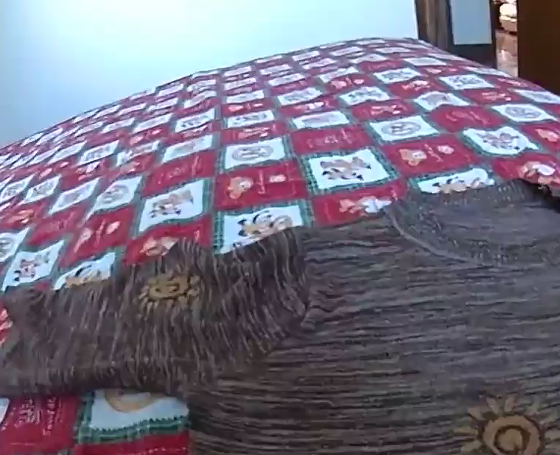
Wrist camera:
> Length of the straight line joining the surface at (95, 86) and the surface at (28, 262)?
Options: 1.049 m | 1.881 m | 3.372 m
1.881 m
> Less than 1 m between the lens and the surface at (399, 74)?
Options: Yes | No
Yes
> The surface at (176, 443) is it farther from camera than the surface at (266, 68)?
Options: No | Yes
No
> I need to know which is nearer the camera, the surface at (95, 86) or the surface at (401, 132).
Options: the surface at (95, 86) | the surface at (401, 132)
the surface at (401, 132)
